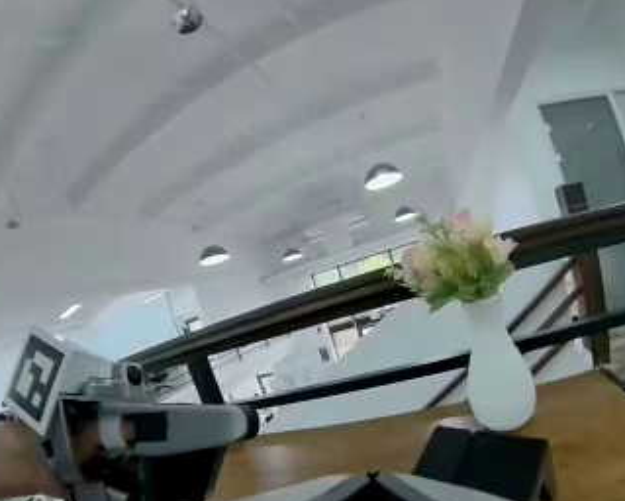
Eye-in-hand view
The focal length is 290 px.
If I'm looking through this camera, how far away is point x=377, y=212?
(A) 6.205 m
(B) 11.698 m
(A) 6.205 m
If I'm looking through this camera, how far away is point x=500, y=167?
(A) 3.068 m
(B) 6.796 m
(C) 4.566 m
(A) 3.068 m
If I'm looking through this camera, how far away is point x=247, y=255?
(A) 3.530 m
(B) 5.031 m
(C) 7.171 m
(C) 7.171 m
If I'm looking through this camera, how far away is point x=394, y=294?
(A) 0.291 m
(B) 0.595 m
(B) 0.595 m
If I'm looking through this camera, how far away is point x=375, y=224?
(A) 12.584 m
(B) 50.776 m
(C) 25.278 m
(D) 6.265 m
(D) 6.265 m
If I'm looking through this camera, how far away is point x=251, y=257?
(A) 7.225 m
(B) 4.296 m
(A) 7.225 m
